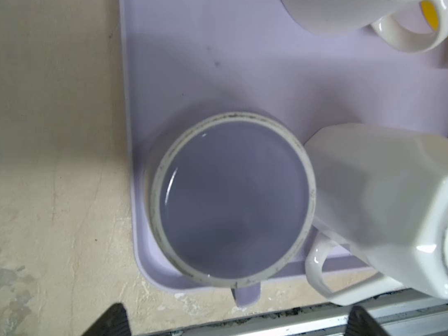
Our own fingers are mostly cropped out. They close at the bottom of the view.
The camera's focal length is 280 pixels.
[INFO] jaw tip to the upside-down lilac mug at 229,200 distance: 4.6 cm
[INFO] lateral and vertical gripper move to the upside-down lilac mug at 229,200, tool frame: left: 0.3 cm / up: 2.0 cm
